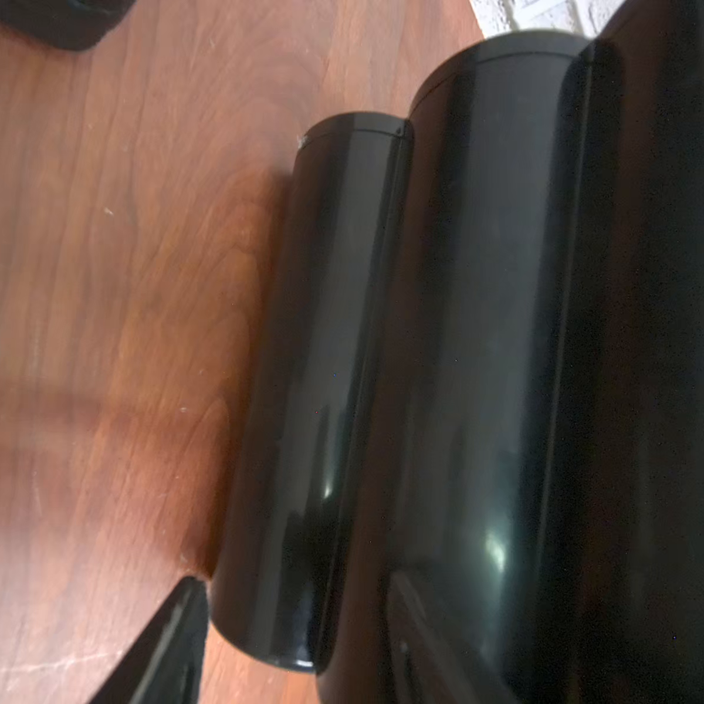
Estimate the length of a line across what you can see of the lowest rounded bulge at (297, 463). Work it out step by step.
Actual size: about 17.5 cm
Endpoints: (265, 663), (354, 112)
Size in pixels = sqrt((354 - 265)^2 + (663 - 112)^2) = 558 px
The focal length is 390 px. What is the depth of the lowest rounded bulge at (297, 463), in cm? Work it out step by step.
Distance = focal length * actual size / size in pixels = 390 * 17.5 / 558 = 12.2 cm
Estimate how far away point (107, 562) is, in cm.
14.0
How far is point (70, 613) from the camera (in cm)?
13.2
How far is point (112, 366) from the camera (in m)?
0.139
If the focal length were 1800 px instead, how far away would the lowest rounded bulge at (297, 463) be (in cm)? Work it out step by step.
Distance = focal length * actual size / size in pixels = 1800 * 17.5 / 558 = 56.5 cm
